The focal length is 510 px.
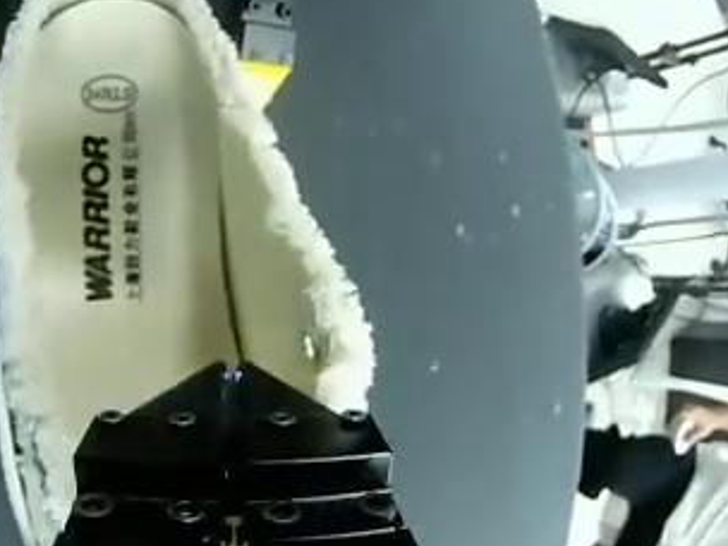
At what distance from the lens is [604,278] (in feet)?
3.230

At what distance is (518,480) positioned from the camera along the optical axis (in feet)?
0.952

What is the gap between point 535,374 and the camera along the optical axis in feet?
0.946

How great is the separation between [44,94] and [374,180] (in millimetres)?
140

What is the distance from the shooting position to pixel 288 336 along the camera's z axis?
0.413 ft

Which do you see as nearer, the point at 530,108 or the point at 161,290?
the point at 161,290

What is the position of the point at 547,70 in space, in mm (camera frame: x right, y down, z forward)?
(124, -121, 293)

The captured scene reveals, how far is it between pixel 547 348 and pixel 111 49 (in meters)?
0.275

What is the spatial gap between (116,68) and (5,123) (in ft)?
0.144

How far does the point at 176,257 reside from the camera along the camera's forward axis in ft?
0.494

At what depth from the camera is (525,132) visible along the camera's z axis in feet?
0.909

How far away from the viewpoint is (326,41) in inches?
8.10

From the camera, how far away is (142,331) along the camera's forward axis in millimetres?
149

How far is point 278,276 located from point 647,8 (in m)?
2.503

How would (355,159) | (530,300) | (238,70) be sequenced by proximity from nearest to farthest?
(238,70)
(355,159)
(530,300)

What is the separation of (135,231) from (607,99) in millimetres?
1130

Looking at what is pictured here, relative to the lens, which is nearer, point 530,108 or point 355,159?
point 355,159

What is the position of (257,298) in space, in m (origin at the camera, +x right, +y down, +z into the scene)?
(-0.029, 0.007, 0.139)

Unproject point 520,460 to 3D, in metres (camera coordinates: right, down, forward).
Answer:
(0.102, 0.116, 0.289)

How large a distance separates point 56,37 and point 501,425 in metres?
0.280

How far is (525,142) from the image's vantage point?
27.7 centimetres

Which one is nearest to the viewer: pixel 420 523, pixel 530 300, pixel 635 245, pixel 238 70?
pixel 238 70

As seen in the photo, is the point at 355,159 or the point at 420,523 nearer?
the point at 355,159
